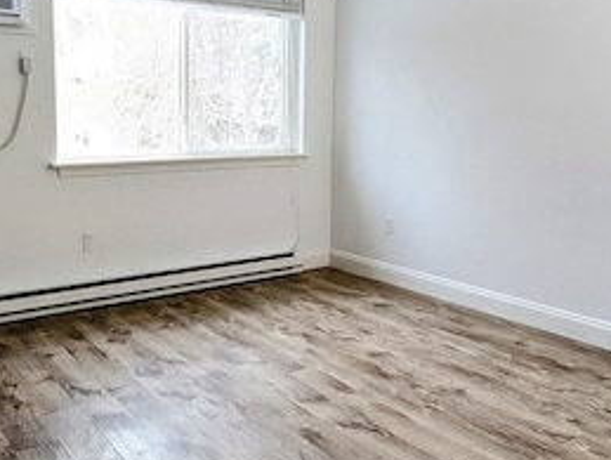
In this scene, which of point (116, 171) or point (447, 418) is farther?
point (116, 171)

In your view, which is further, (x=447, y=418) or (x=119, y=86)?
(x=119, y=86)

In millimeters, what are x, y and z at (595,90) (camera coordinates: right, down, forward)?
(1365, -695, 3103)

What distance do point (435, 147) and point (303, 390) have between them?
187 cm

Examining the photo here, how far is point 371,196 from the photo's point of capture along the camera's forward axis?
13.8 feet

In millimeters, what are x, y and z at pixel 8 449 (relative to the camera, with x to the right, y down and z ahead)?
(-1012, 729, 1997)

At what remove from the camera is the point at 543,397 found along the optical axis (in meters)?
2.66

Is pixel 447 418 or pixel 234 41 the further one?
pixel 234 41

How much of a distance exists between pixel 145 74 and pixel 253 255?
4.61 feet

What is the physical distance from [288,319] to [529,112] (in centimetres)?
169

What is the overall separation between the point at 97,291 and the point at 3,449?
1478 mm

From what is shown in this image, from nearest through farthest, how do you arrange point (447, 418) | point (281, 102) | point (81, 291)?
1. point (447, 418)
2. point (81, 291)
3. point (281, 102)

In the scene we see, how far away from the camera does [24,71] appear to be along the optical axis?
2.95 metres

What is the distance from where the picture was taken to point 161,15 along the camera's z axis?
351 centimetres

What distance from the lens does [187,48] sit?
3639mm

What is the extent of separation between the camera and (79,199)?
129 inches

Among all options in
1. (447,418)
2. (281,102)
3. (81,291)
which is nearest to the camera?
(447,418)

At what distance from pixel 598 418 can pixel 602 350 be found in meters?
0.79

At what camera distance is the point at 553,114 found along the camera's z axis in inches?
129

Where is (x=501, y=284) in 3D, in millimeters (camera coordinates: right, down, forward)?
(1045, 274, 3603)

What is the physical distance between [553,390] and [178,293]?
6.84 feet

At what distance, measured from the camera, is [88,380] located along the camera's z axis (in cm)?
253

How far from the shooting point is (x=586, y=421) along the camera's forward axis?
2.49 metres
